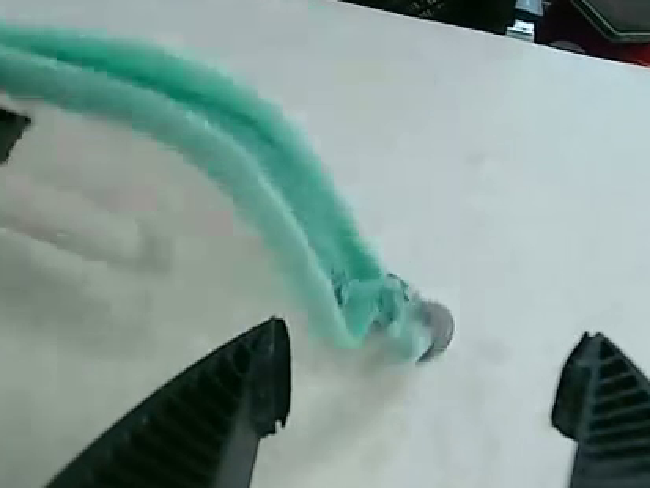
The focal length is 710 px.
Guess how far the surface at (30,417) is from the lens. [inches]
=> Approximately 8.9 inches.
From the camera's point of view, is the surface at (60,428) or the surface at (136,446) farther away?
=> The surface at (60,428).
Tell me how far into the scene the surface at (148,166) sits, measured from the camera. [inches]
=> Approximately 12.9 inches.
the surface at (228,479) further than 2 inches from cam
Reply YES or NO.
=> YES.
Would you say the surface at (249,408) or the surface at (71,213) is farther from the camera?
=> The surface at (71,213).
